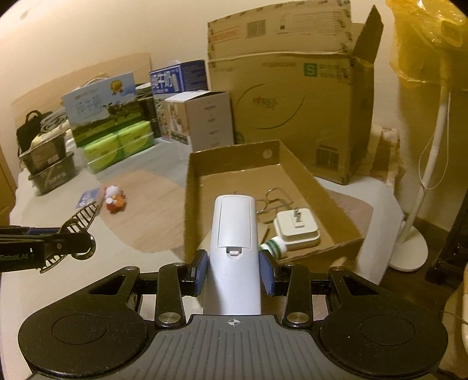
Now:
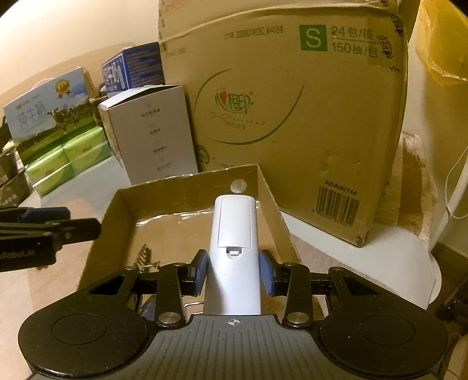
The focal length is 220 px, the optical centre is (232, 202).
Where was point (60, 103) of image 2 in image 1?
[114, 99]
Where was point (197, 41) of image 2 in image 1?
[242, 65]
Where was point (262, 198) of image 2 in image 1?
[283, 161]
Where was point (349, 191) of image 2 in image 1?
[333, 149]
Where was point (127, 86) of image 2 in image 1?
[182, 90]
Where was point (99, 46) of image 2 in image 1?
[118, 55]
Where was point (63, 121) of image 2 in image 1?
[116, 113]
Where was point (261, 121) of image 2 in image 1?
[282, 114]
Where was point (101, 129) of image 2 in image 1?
[148, 122]
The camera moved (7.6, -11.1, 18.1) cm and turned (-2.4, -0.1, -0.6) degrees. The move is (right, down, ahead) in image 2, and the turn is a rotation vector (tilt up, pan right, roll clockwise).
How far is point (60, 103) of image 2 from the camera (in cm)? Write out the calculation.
In image 1: (114, 99)
Lens distortion: too large to triangulate
Depth by eye: about 42.3 cm
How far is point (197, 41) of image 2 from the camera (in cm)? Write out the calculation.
In image 1: (242, 65)
Lens distortion: too large to triangulate
Depth by eye: about 25.1 cm
